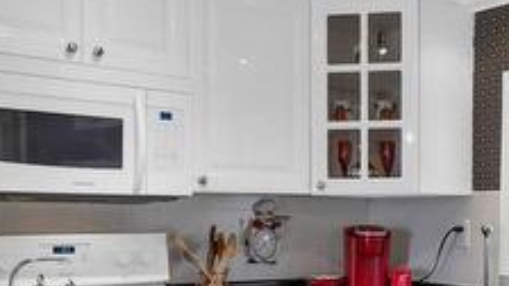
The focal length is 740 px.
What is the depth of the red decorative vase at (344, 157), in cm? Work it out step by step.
Edges: (344, 138), (345, 177)
Actual size ≈ 17.5 cm
Size in the image = sqrt((345 - 344)^2 + (177 - 138)^2) = 39 px
Depth = focal length * actual size / size in the image = 740 * 17.5 / 39 = 332.1 cm
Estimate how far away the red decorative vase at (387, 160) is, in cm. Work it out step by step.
Edges: (387, 140), (387, 176)
Actual size ≈ 16.2 cm
Size in the image = 176 - 140 = 36 px
Depth = focal length * actual size / size in the image = 740 * 16.2 / 36 = 333.0 cm
